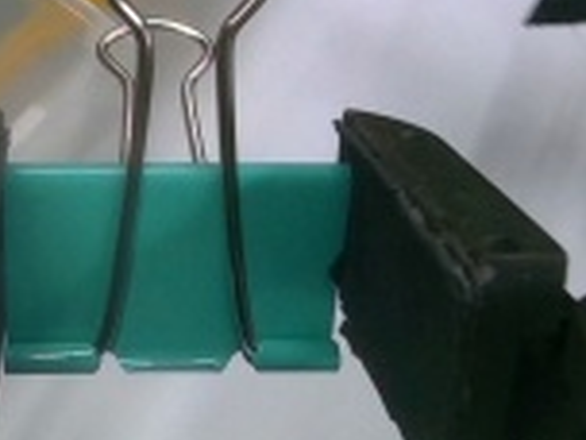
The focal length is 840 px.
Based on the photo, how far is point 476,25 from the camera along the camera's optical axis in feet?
1.549

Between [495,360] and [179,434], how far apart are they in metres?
0.268

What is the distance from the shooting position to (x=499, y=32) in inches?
18.68

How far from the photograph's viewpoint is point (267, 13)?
429 millimetres

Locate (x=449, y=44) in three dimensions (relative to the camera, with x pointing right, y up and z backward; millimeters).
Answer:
(78, 92, -459)

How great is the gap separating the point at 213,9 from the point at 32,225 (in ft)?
1.149

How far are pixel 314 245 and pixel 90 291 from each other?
0.024 metres

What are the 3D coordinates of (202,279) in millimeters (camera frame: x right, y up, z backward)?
(-10, -6, -91)

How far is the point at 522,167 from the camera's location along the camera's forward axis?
0.438 metres

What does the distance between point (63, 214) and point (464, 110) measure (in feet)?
1.239

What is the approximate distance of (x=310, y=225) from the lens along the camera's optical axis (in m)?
0.093

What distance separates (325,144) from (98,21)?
10.21 inches

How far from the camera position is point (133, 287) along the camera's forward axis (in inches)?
3.51

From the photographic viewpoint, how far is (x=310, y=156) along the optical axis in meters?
0.400

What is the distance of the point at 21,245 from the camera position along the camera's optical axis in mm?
85

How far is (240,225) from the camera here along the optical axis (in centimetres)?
9.1

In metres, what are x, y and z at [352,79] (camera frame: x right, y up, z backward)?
(0.028, 0.070, -0.428)
